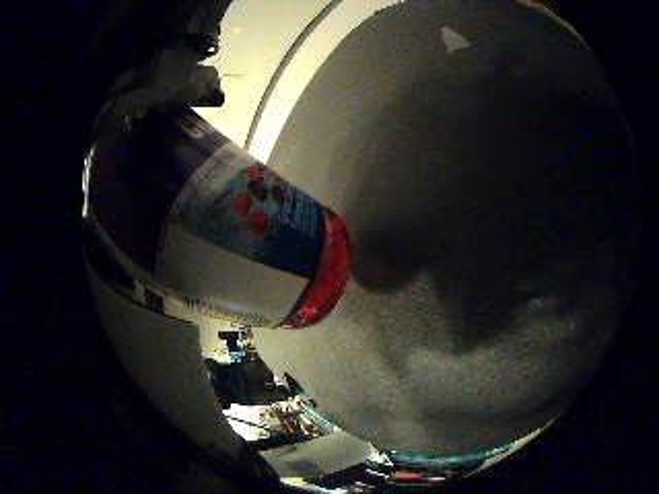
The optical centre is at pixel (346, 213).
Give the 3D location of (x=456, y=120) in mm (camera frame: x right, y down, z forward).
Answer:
(54, -49, 71)

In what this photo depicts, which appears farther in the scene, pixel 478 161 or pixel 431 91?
pixel 431 91

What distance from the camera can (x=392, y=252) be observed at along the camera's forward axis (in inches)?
3.41

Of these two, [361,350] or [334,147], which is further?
[334,147]

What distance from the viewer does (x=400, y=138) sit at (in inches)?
3.96

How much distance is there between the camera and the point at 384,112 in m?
0.119

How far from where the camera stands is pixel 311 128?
26.1 cm

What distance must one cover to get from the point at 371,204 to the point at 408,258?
44 mm

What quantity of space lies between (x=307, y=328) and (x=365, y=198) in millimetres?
142

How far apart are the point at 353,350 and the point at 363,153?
15.2cm

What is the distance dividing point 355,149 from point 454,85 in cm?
9.5

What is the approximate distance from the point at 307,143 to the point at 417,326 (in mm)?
282

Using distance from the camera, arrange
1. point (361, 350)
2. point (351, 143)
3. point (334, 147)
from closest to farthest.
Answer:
point (361, 350)
point (351, 143)
point (334, 147)

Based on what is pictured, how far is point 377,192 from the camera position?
10.5 centimetres

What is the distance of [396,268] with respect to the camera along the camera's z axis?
0.268ft

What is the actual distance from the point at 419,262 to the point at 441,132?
0.072m

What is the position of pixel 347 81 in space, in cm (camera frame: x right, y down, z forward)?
(-1.7, -19.9, 20.4)

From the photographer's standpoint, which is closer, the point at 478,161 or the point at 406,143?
the point at 478,161

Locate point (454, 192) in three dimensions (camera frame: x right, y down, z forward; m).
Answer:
(0.046, -0.008, 0.068)

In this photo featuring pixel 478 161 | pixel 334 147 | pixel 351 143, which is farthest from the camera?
pixel 334 147

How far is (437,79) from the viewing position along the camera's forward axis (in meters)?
0.082

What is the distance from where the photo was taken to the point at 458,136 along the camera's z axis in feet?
0.230

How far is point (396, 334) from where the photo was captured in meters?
0.069
